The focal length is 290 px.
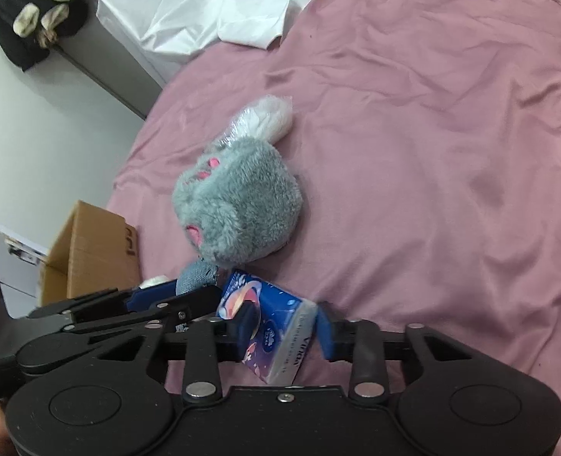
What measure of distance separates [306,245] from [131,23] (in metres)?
0.77

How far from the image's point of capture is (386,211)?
6.46 inches

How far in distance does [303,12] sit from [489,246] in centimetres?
43.6

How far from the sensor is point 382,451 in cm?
3.6

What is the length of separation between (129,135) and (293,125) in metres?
1.57

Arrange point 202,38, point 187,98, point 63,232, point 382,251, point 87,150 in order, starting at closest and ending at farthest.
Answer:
point 382,251, point 63,232, point 187,98, point 202,38, point 87,150

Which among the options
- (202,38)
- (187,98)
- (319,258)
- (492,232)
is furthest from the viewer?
(202,38)

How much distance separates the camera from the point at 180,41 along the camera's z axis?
560mm

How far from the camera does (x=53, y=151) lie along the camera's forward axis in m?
1.06

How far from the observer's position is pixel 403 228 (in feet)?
0.50

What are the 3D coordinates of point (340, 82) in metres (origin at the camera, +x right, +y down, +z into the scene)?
(0.057, -0.140, 0.246)

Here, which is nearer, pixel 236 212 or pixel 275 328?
pixel 275 328

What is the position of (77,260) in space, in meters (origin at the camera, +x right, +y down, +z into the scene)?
(-0.222, 0.033, 0.256)

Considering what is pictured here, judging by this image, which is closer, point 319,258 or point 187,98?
point 319,258

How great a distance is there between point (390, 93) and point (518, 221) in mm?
137

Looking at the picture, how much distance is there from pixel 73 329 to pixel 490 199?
24.8 centimetres

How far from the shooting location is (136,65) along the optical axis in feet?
3.80

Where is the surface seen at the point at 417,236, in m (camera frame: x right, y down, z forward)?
(0.075, 0.004, 0.145)

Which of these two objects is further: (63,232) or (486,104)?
(63,232)

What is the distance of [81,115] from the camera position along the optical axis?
1183 mm

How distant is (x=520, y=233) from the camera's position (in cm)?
11.5

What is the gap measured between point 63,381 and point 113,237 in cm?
31.5

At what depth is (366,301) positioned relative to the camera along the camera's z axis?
0.492ft
